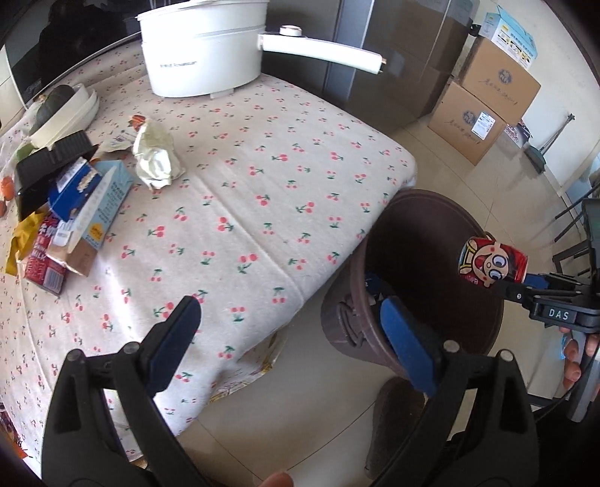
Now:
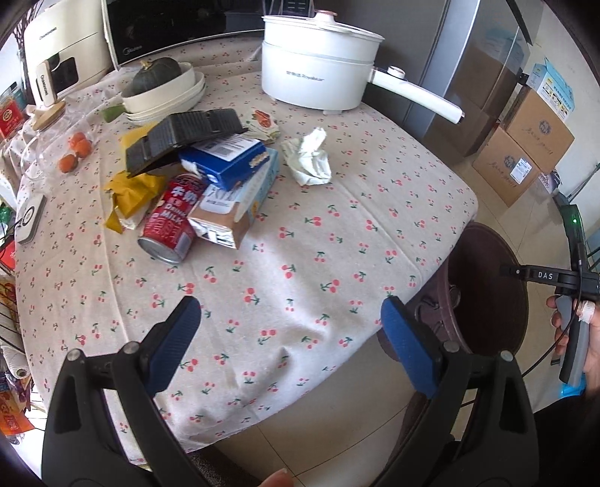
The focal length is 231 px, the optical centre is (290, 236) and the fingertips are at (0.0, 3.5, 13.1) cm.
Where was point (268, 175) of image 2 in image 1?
[112, 191]
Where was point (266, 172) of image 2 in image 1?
[105, 190]
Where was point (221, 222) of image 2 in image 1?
[60, 255]
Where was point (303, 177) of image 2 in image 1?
[145, 182]
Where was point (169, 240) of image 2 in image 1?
[37, 277]
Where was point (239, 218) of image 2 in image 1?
[73, 248]
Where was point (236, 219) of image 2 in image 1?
[70, 250]
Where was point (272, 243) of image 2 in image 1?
[115, 265]
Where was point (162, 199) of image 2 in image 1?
[35, 238]
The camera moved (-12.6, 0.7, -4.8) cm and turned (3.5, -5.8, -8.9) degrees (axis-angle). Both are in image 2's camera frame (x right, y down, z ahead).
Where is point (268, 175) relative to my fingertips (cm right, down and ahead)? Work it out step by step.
Match in image 1: (112, 191)
Lens distortion: too large to triangulate
Depth by eye ≈ 23.8 cm
Right of the camera = (x - centre x) * depth / focal length = (268 - 290) * 23.8 / 231 = -2.3 cm
Down from the camera = (y - centre y) * depth / focal length = (175 - 236) * 23.8 / 231 = -6.3 cm
Offset = (right, down, depth) - fingertips = (-2.3, -6.3, 23.8) - (0.0, 3.5, 13.1) = (-2.3, -9.8, 10.7) cm
If I closed now, would that point be between the fingertips? no
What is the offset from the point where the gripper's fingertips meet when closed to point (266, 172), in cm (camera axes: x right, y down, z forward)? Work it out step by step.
Match in image 1: (105, 190)
Lens distortion: too large to triangulate
Depth by eye ≈ 23.1 cm
Right of the camera = (x - centre x) * depth / focal length = (266 - 290) * 23.1 / 231 = -2.4 cm
Down from the camera = (y - centre y) * depth / focal length = (172 - 236) * 23.1 / 231 = -6.4 cm
Offset = (right, down, depth) - fingertips = (-2.4, -6.4, 23.1) - (0.0, 3.5, 13.1) = (-2.4, -9.9, 10.0) cm
If I closed now, would that point be between the fingertips? no
